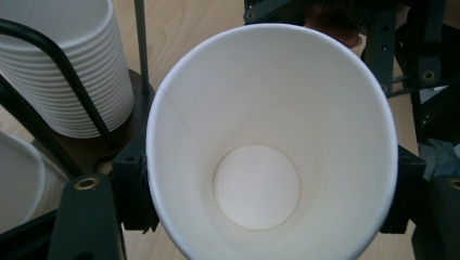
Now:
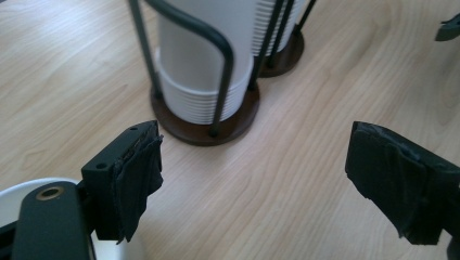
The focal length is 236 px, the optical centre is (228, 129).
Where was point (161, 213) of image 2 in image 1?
out of view
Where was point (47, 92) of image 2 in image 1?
out of view
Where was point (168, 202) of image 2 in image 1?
out of view
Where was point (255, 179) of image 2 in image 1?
out of view
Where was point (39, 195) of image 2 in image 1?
on the gripper
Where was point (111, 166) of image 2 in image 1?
on the gripper
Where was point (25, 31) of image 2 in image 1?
out of view
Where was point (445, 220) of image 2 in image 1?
on the gripper
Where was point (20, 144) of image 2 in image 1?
out of view
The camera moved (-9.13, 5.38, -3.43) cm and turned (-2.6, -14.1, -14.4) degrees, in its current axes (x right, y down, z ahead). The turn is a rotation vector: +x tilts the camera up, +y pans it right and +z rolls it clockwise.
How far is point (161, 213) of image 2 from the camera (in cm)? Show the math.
In image 1: out of view, so can't triangulate
Estimated depth: about 18.6 cm
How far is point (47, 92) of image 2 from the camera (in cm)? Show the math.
In image 1: out of view, so can't triangulate
Estimated depth: about 22.6 cm
